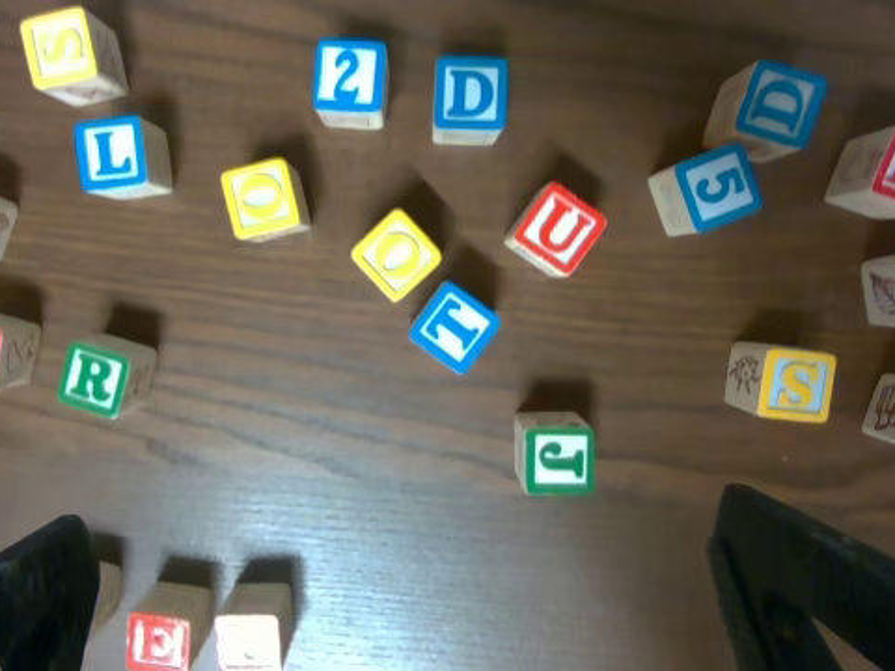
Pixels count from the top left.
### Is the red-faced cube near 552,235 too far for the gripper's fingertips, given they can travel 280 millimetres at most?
No

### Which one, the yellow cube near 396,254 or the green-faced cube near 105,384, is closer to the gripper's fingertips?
yellow cube

